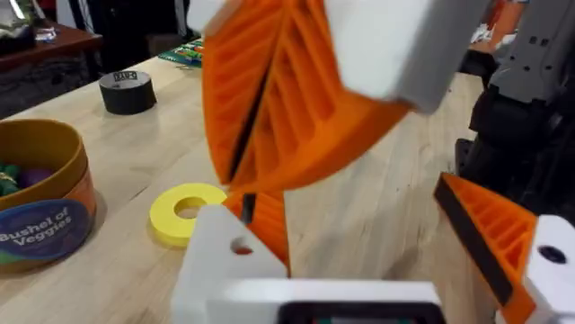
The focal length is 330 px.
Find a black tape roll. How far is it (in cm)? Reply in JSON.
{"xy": [127, 90], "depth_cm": 54.9}
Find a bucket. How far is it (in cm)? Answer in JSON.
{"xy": [39, 198], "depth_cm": 27.4}
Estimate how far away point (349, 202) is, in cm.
42.3
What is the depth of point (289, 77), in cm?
11.5
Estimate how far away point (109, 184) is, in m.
0.420
